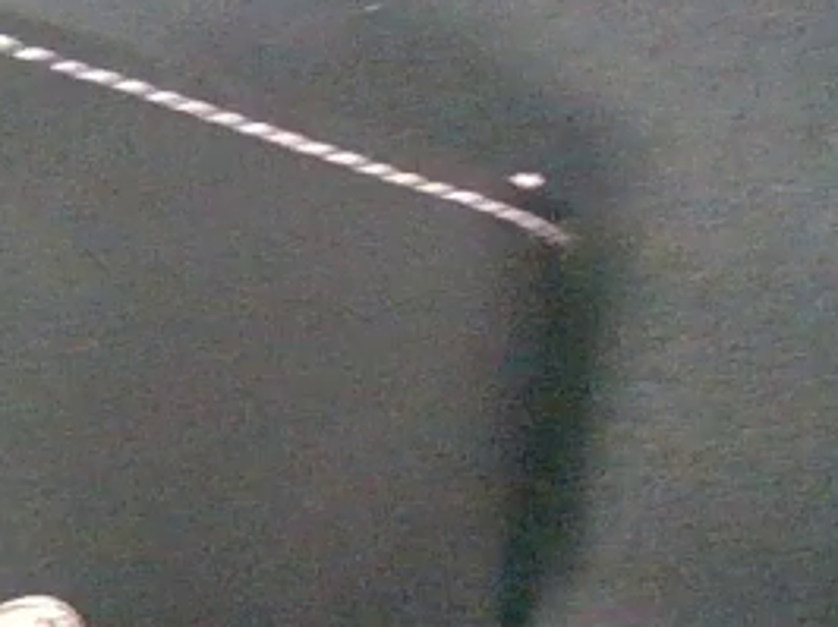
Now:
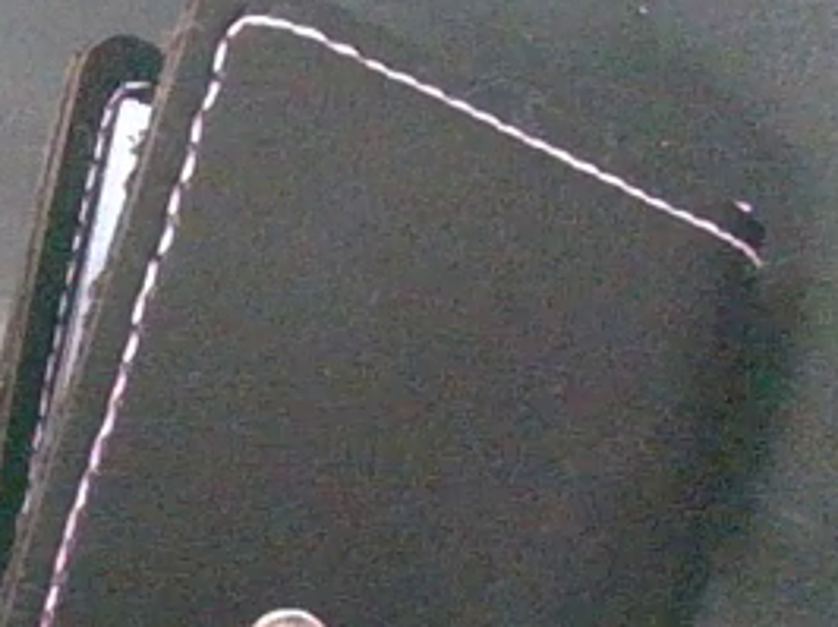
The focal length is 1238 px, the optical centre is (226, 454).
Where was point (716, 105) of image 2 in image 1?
[447, 95]
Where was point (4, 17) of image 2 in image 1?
out of view
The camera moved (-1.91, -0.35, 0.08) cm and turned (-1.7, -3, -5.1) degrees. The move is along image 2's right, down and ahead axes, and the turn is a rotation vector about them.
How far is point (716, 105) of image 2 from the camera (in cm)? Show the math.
Same point in image 1: (447, 95)
Lens distortion: small
With the camera's turn undone = (447, 95) rotated by (1.7, 3, 5.1) degrees = (550, 75)
Shift in x = 550 - 716 = -166 px
Pixels from centre = 550 - 226 = 324 px
Depth = (focal length · move right - pixels from centre · move ahead) / shift = (1238 · (-1.91) - 324 · 0.08) / (-166) = (-2364.58 - 25.92) / (-166) = -2390.5 / (-166) = 14.4 cm
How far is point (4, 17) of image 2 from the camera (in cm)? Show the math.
Same point in image 1: out of view, so can't triangulate
Depth ≈ 18.7 cm
